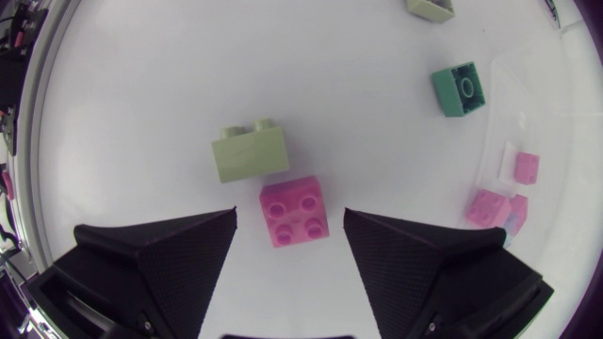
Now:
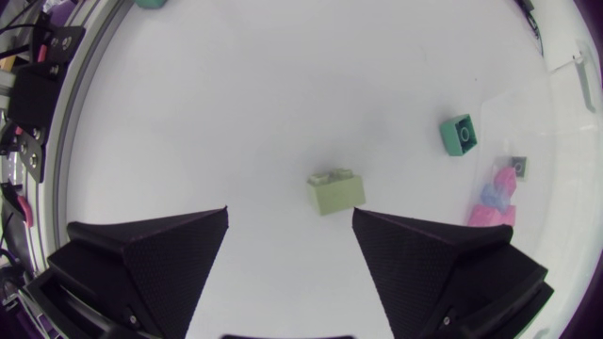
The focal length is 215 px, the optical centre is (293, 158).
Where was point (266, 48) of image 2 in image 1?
out of view
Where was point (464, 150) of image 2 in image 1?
[465, 109]
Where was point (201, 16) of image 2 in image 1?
out of view
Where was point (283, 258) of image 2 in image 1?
hidden
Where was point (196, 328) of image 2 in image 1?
hidden
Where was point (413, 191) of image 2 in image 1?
[390, 160]
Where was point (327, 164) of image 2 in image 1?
[260, 114]
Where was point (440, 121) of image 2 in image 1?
[433, 70]
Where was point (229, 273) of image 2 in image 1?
hidden
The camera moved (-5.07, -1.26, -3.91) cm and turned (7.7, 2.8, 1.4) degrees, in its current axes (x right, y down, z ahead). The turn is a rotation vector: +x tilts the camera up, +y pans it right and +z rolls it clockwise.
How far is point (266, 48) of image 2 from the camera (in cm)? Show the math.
In image 1: out of view, so can't triangulate
Estimated depth ≈ 15.4 cm
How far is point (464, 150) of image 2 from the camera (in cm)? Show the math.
In image 1: (465, 109)
Lens distortion: too large to triangulate
Estimated depth ≈ 15.3 cm
